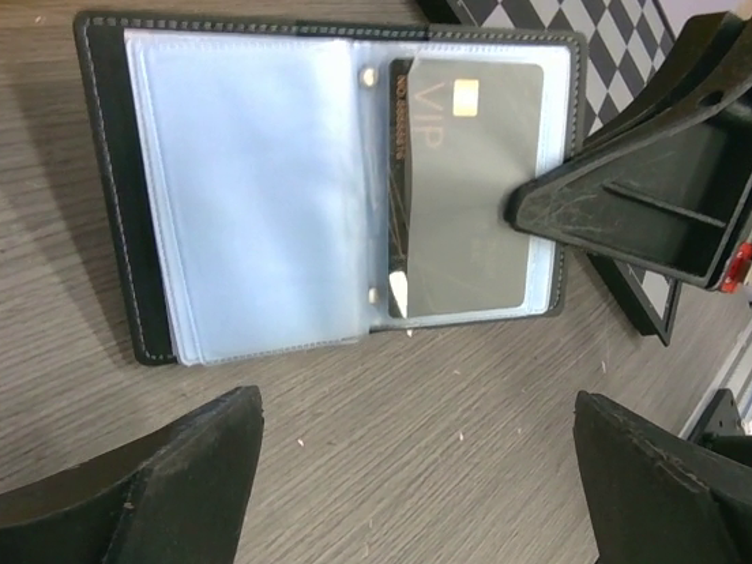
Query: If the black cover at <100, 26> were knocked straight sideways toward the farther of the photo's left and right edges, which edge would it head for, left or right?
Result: right
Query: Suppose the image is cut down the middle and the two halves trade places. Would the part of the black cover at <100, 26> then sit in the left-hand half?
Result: no
